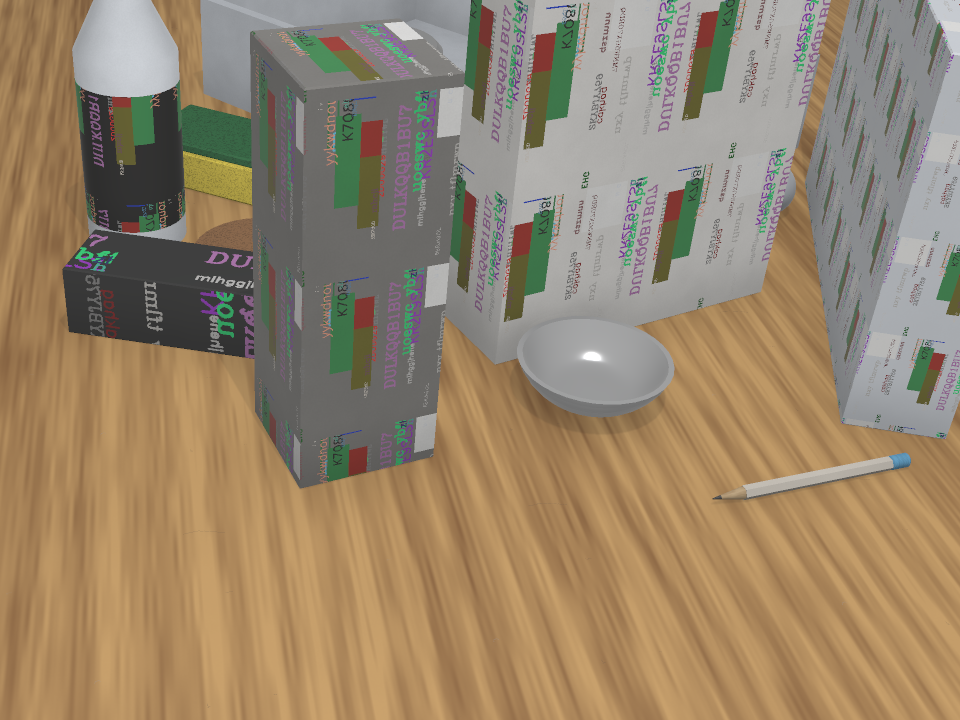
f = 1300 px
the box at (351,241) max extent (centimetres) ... 21.1
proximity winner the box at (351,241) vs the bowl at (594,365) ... box
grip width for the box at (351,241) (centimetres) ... 9.4
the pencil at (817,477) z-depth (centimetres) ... 64.7
